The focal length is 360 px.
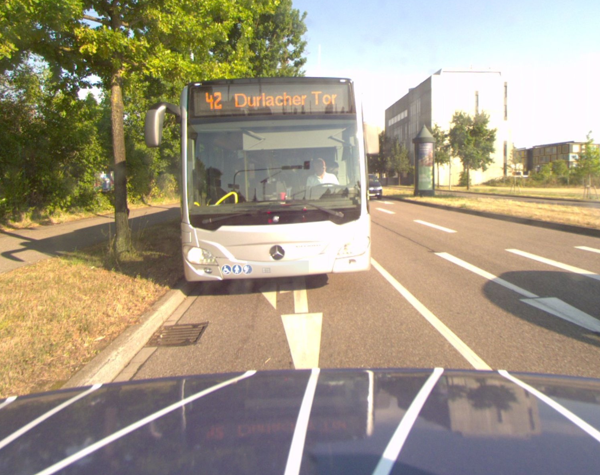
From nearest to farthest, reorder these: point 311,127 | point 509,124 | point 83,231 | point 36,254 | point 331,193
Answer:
point 311,127 → point 331,193 → point 36,254 → point 83,231 → point 509,124

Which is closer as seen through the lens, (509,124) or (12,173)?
(12,173)

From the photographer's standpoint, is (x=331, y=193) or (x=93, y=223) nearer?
(x=331, y=193)

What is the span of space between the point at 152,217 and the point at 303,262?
12.4m

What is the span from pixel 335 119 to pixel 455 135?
47241 millimetres

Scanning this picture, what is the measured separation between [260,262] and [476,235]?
778 cm

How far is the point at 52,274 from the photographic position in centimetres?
643

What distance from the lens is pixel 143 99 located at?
13843 mm

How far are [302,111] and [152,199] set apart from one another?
63.2ft

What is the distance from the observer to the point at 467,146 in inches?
1703

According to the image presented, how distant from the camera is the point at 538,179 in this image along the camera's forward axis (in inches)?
2886

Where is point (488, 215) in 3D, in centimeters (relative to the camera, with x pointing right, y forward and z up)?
(729, 1364, 85)

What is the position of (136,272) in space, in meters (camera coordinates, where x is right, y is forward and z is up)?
(-2.68, 6.31, -0.54)

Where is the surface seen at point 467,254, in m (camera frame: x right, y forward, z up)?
(3.66, 7.83, -0.35)

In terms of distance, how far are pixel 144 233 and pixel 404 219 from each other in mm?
9391

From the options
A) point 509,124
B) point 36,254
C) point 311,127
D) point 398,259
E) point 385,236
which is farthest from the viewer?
point 509,124

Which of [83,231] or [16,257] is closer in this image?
[16,257]

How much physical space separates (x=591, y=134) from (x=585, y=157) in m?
1.91

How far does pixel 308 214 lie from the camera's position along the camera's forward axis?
4.64 m

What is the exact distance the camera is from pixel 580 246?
8.20m

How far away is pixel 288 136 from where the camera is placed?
15.2ft

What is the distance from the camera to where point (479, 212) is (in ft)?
48.1

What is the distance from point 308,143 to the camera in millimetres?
4766
